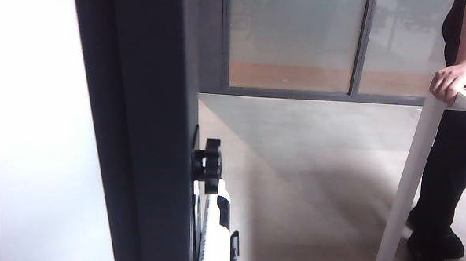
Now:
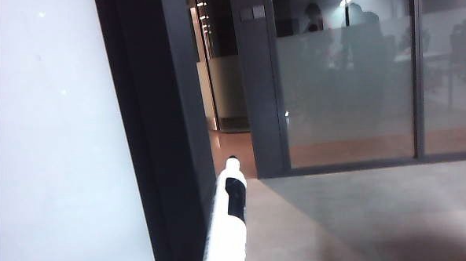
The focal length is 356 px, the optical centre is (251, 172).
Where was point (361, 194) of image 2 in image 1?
[294, 123]
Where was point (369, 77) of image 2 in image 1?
[323, 2]
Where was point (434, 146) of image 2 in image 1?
[367, 87]
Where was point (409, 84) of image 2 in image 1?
[359, 17]
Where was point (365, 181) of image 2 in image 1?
[299, 111]
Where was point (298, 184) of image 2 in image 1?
[233, 104]
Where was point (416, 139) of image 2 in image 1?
[353, 76]
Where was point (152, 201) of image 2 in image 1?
[106, 80]
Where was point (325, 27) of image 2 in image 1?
out of view
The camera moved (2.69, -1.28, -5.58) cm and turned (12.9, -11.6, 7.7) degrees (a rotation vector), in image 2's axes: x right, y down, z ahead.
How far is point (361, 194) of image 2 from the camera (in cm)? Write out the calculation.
Match in image 1: (294, 123)
Lens distortion: small
Corrected for the turn = (294, 123) rotated by (-12.9, 11.6, -7.7) degrees = (368, 193)
Disparity in x = 368 - 361 = 7 px, too small to triangulate
Depth: about 241.8 cm
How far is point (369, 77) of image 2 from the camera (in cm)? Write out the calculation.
Match in image 1: (323, 2)
Lens distortion: small
Corrected for the turn = (323, 2) rotated by (-12.9, 11.6, -7.7) degrees = (375, 73)
Disparity in x = 375 - 369 = 6 px, too small to triangulate
Depth: about 266.5 cm
